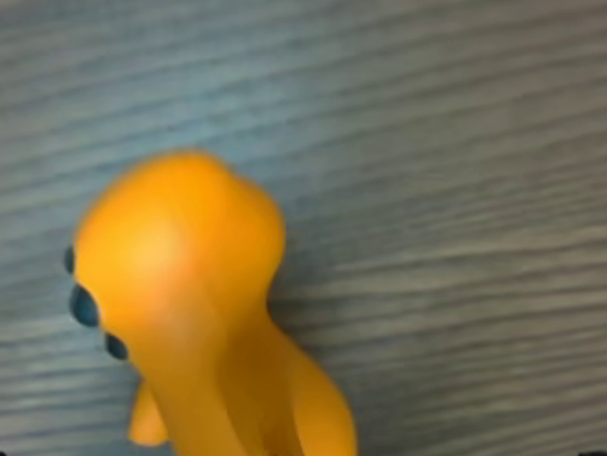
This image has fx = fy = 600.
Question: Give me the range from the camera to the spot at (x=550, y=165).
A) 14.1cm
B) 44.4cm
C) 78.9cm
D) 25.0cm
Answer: D)

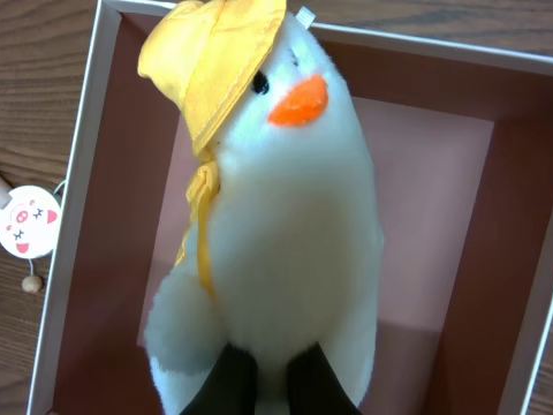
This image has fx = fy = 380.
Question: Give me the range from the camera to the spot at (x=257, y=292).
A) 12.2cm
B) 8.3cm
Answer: B)

